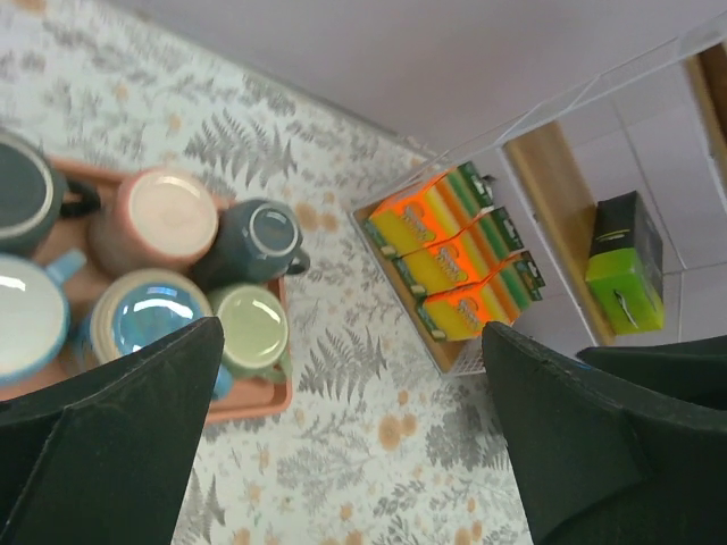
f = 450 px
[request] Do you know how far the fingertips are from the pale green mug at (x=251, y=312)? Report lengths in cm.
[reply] 25.4
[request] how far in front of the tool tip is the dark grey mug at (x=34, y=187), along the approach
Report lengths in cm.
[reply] 15.2
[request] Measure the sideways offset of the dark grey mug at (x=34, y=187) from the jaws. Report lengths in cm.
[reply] left 21.5
